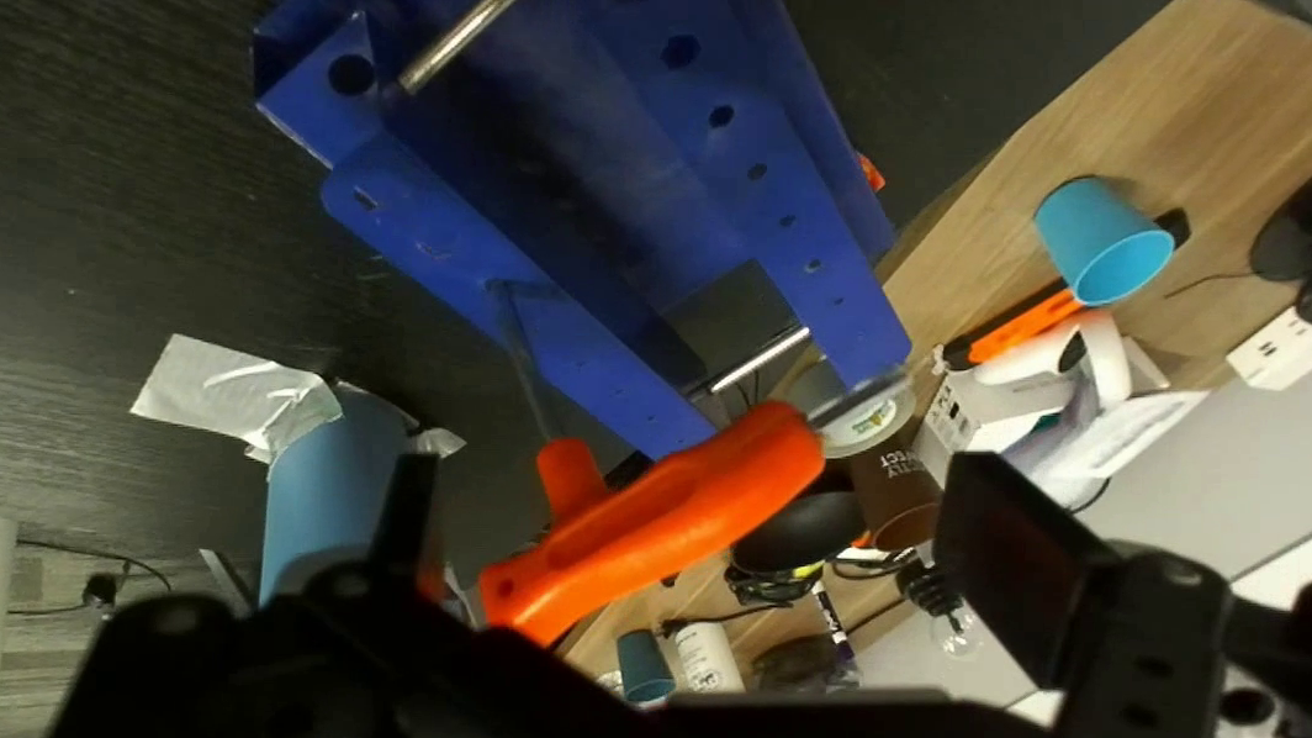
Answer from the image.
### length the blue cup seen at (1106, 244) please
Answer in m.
0.11 metres.

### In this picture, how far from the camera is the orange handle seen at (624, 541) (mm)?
177 millimetres.

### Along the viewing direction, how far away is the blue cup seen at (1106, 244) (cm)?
70 centimetres.

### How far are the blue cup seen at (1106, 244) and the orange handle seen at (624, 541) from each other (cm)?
69 centimetres.

